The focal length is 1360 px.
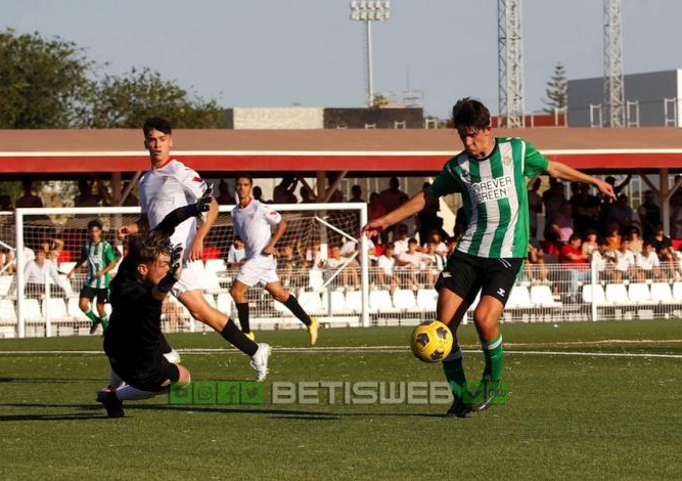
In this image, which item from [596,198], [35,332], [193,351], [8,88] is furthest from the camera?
[8,88]

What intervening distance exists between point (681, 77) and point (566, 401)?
59.6 metres

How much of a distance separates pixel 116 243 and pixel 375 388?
1304cm

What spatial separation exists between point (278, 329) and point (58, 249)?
159 inches

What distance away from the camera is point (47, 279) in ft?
70.7

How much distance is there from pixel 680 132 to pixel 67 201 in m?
51.2

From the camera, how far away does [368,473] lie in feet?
22.2

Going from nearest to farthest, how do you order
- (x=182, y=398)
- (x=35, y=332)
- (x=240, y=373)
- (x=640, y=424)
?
(x=640, y=424), (x=182, y=398), (x=240, y=373), (x=35, y=332)

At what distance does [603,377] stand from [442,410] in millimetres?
2836

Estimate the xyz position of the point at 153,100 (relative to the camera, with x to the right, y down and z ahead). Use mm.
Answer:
(-10688, -7972, 78032)

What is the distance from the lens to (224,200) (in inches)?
1058

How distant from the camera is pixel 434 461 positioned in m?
7.13

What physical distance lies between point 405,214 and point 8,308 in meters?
13.6

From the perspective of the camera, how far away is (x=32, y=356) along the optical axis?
16.0 m

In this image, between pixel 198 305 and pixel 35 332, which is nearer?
pixel 198 305

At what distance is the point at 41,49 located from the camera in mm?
72445

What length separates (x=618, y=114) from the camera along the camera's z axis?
215 ft

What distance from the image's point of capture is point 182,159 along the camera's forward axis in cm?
2549

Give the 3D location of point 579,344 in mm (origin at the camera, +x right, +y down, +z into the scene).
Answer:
(2941, 1281, 16822)

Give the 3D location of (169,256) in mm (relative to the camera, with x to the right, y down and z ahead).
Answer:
(-1029, 95, 8177)

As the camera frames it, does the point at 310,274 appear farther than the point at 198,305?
Yes

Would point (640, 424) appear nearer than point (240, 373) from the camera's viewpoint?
Yes

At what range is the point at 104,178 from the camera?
29.9 metres
